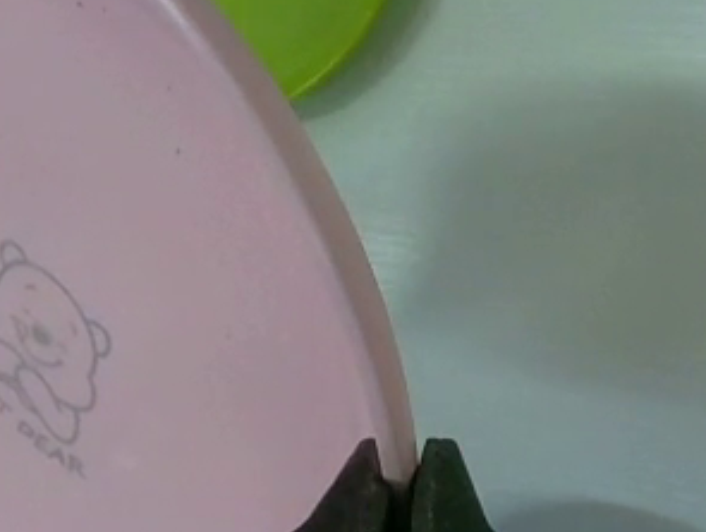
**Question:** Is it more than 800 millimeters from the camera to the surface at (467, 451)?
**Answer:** no

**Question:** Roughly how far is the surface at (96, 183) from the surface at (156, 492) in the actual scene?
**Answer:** about 62 millimeters

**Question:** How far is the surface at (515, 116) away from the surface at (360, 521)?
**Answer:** about 253 millimeters

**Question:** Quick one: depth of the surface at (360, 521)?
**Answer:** about 102 millimeters

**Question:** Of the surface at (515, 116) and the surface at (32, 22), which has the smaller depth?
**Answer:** the surface at (32, 22)

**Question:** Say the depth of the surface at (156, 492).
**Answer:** about 189 millimeters

